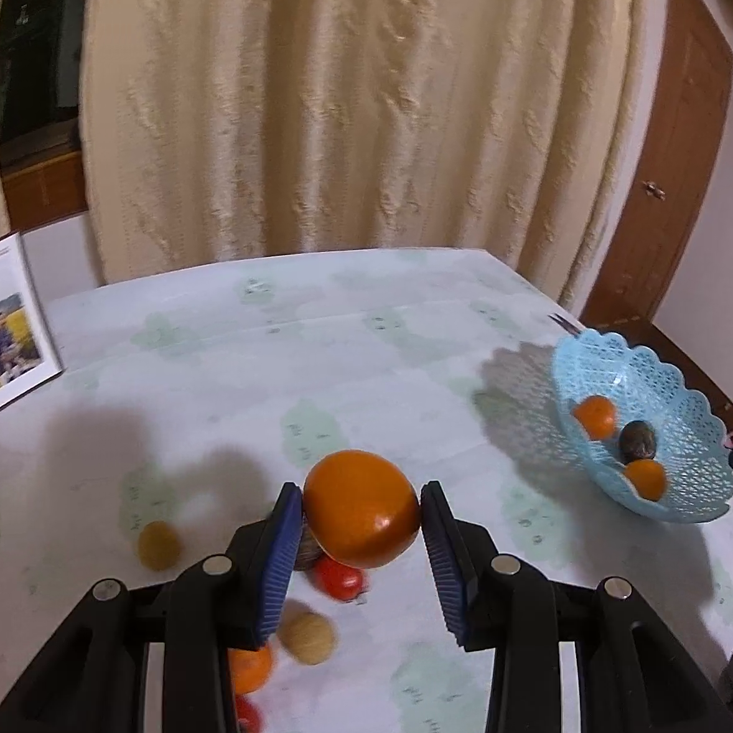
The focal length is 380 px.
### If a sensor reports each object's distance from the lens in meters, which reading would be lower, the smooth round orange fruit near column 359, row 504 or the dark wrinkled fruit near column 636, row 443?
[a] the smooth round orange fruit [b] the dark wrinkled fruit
a

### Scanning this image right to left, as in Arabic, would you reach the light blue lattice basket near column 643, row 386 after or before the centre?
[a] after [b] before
b

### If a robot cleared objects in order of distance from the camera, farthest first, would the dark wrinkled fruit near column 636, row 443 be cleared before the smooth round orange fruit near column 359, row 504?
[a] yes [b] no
a

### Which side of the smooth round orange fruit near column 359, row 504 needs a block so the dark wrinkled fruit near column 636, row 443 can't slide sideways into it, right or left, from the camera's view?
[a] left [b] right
b

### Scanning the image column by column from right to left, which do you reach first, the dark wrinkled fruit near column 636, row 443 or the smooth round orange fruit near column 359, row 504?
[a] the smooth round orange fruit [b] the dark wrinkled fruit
b

